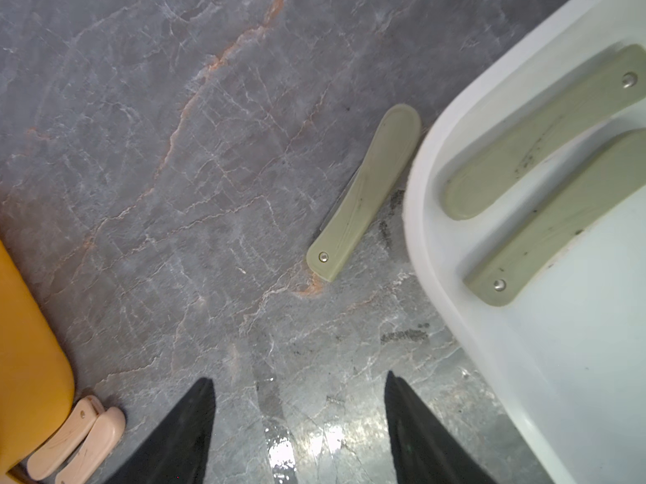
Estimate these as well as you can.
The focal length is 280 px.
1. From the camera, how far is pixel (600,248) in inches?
5.8 inches from the camera.
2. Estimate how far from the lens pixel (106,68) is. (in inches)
Roughly 7.2 inches.
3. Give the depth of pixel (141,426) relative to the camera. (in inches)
8.0 inches.
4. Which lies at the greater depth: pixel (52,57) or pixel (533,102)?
Pixel (52,57) is further.
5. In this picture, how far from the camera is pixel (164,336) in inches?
Around 7.6 inches.
